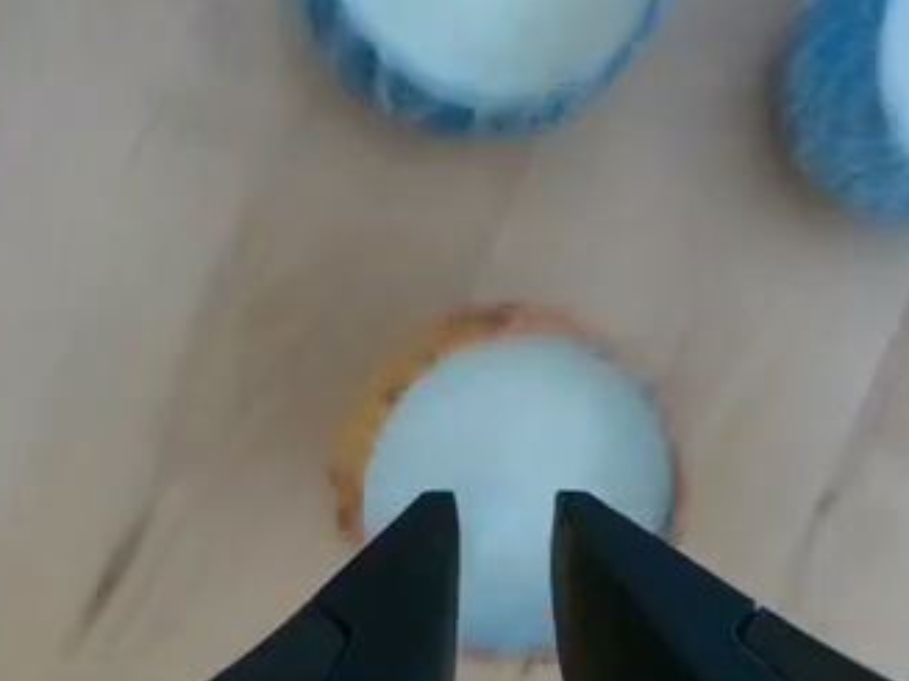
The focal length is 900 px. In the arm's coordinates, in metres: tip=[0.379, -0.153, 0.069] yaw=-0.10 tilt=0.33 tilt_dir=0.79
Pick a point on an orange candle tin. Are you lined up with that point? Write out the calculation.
Orange candle tin: pixel (512, 454)
Going straight down, the gripper lands at: (436, 473)
Offset right in the image ~ 0.012 m
Offset up in the image ~ 0.002 m
Image right, in the arm's axes = (cos(yaw), sin(yaw)) = (cos(-0.10), sin(-0.10)) = (0.995, -0.100)
Image up, in the arm's axes = (-sin(yaw), cos(yaw)) = (0.100, 0.995)
Move = offset right * image right + offset up * image up = 0.012 * (0.995, -0.100) + 0.002 * (0.100, 0.995) = (0.012, 0.001) m
New position = tip + move = (0.379, -0.153) + (0.012, 0.001) = (0.391, -0.152) m
Length of the move = sqrt(0.012**2 + 0.001**2) = 0.012 m
Lined up (within 0.02 m)? 0.012 < 0.02, so yes
